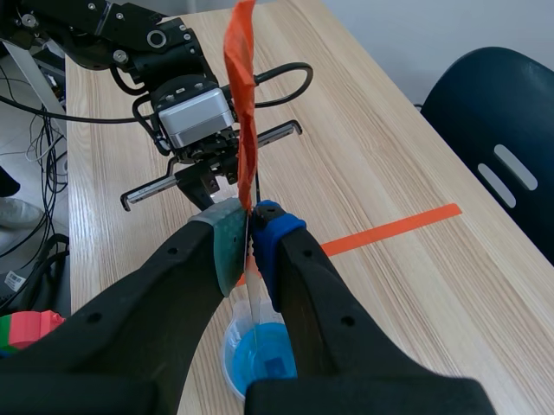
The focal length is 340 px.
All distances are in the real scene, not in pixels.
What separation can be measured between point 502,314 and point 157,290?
0.460 m

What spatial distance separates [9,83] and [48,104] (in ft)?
3.126

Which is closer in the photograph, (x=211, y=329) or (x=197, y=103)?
(x=197, y=103)

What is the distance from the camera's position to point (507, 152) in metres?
0.612

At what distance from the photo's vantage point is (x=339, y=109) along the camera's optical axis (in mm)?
608

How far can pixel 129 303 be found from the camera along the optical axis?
0.223 ft

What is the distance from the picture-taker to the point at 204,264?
0.309ft

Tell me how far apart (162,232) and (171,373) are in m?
0.404

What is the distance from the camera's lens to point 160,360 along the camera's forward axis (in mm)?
76

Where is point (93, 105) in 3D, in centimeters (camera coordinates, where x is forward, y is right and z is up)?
(60.1, -34.0, 18.1)

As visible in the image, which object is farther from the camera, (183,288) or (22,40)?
(22,40)

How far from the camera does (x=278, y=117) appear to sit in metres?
0.592

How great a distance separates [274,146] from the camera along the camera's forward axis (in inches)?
21.76

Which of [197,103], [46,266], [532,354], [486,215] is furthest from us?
[46,266]

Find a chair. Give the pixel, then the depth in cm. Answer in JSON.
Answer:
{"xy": [502, 130], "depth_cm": 61.0}

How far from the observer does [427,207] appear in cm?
49.1

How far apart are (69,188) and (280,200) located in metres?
0.314

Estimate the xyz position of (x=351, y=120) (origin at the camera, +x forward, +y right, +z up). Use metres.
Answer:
(0.592, 0.121, 0.149)
